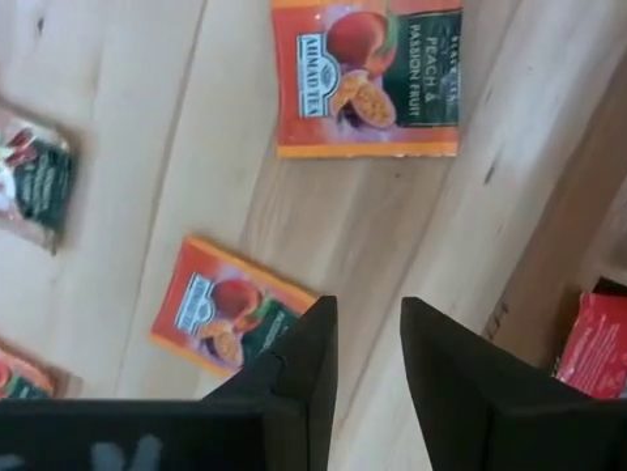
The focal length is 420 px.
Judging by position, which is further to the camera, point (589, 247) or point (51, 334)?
point (51, 334)

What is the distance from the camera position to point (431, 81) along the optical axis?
0.549ft

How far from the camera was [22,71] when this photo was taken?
0.684 ft

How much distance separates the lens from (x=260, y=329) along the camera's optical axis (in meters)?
0.21

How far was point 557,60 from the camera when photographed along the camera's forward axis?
0.16 metres

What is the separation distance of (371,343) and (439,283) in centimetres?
4.4

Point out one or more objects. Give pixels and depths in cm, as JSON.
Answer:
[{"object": "orange sachet", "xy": [230, 312], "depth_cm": 21.0}]

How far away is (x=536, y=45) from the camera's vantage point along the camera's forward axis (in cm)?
16.0

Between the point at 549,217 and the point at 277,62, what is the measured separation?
0.13 metres

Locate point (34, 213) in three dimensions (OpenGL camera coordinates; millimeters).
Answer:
(-143, 11, -221)

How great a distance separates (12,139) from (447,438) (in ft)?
0.78

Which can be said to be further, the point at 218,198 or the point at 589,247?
the point at 218,198

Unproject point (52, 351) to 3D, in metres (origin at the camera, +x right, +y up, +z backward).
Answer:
(-0.148, -0.066, -0.243)

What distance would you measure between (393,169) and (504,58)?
0.199 ft

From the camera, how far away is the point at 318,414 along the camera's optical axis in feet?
0.23

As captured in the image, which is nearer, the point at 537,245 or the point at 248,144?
the point at 537,245

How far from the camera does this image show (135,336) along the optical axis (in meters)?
0.23

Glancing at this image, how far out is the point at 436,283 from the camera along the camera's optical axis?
7.44 inches
